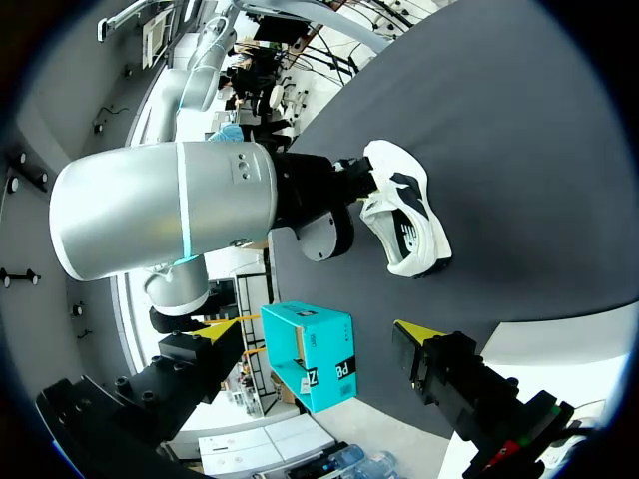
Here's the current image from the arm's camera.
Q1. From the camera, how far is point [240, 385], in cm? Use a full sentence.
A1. The depth of point [240, 385] is 258.4 cm.

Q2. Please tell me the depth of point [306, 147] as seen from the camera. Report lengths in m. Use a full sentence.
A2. The z-distance from the camera to point [306, 147] is 0.750 m.

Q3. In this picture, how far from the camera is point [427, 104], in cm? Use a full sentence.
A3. From the viewpoint of this photo, point [427, 104] is 31.3 cm away.

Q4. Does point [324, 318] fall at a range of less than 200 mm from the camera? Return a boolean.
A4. false

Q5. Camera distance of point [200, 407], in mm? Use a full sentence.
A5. Relative to the camera, point [200, 407] sits at a depth of 2347 mm.

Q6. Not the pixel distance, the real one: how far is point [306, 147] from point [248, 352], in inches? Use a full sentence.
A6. As the crow flies, point [306, 147] to point [248, 352] is 103.4 in.

